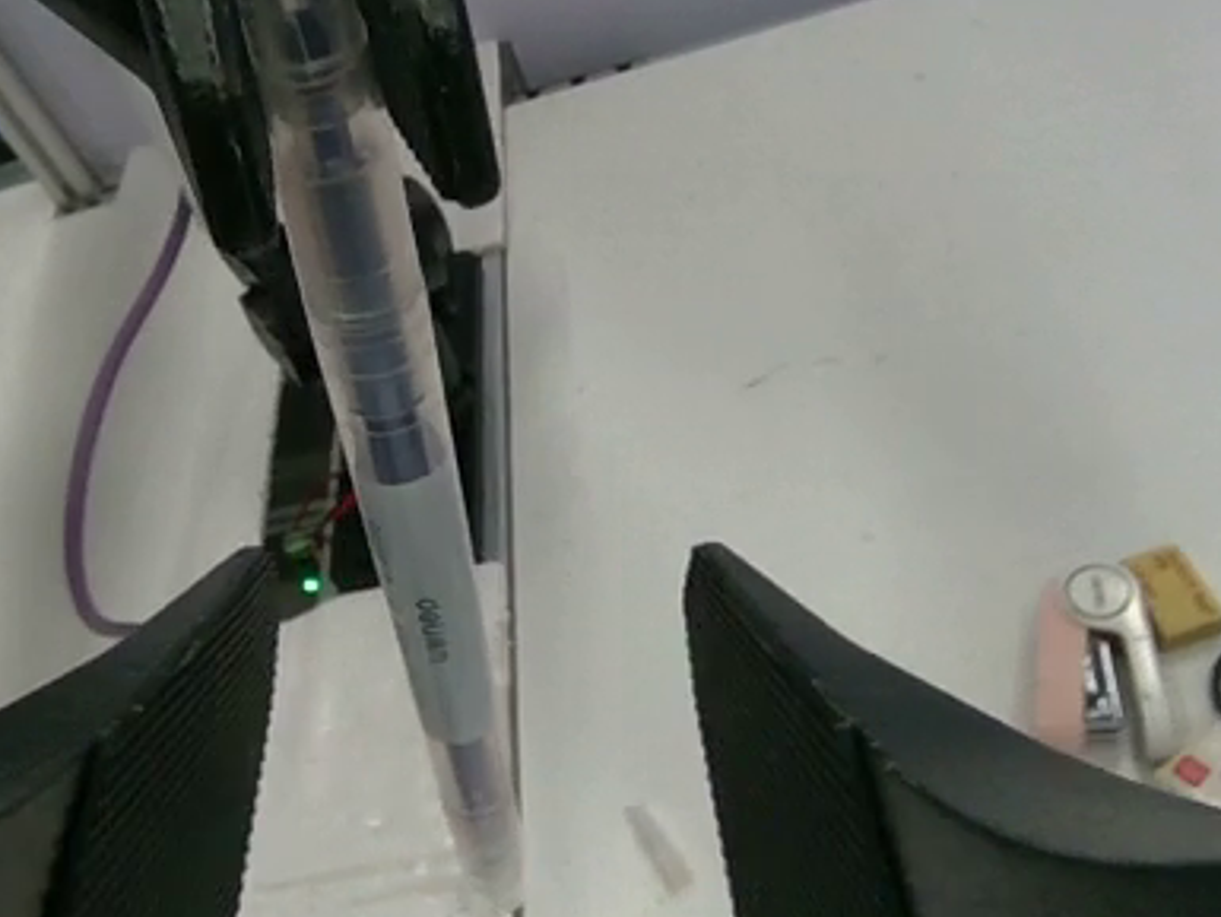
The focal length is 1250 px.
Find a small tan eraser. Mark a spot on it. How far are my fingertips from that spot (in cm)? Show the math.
Where the fingertips would meet: pixel (482, 544), depth ~ 14.9 cm
Small tan eraser: pixel (1184, 610), depth ~ 41.9 cm
Forward = object depth - fingertip depth = 41.9 - 14.9 = 27.0 cm
Right of the fingertips ~ 23.5 cm
Down from the fingertips ~ 5.6 cm
Total distance = sqrt(forward**2 + right**2 + down**2) = sqrt(27.0**2 + 23.5**2 + 5.6**2) = 36.2 cm
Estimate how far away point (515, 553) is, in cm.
54.5
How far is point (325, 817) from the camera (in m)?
0.49
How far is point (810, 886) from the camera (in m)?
0.10
